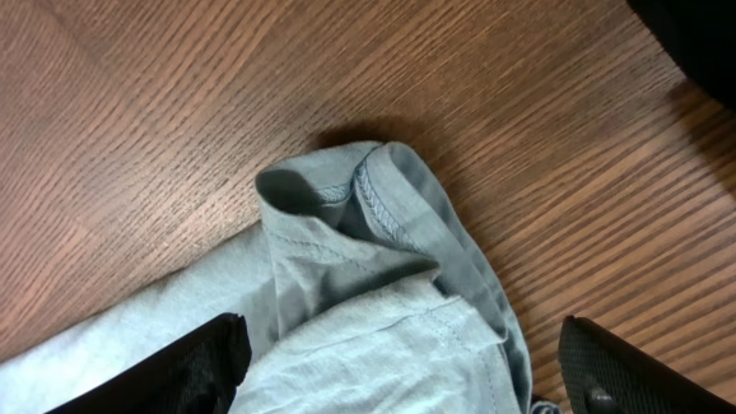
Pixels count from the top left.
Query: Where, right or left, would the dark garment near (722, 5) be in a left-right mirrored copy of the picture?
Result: Left.
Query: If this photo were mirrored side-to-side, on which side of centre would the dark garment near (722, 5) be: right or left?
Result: Left.
